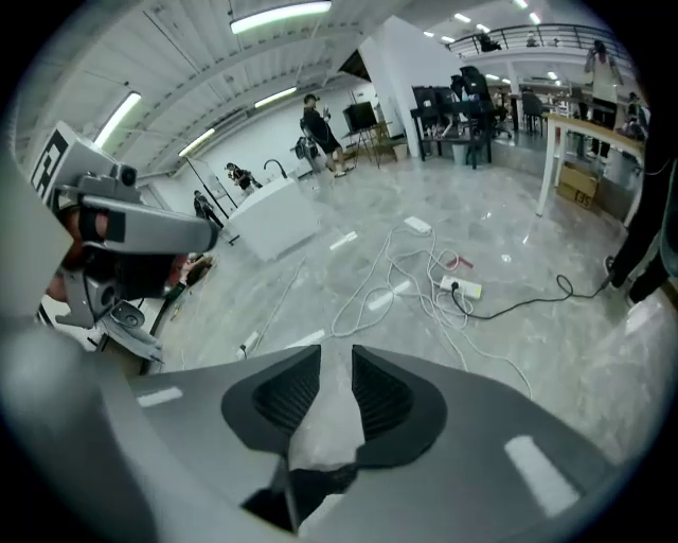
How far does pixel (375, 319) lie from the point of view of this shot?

76.2 cm

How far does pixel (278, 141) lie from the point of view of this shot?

416.5 cm

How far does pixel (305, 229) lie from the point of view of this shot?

161.9 cm

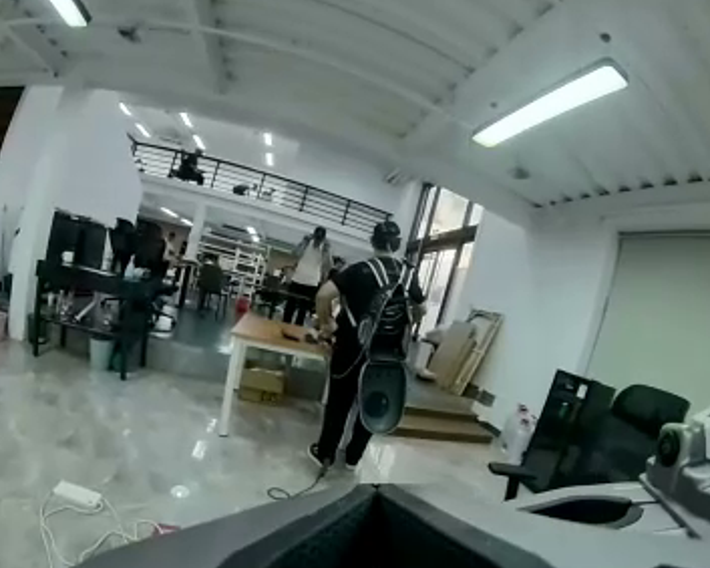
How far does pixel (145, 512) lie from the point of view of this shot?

99.4 cm

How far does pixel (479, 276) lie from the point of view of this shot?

449.5 cm

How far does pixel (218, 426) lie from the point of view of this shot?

199.7 cm

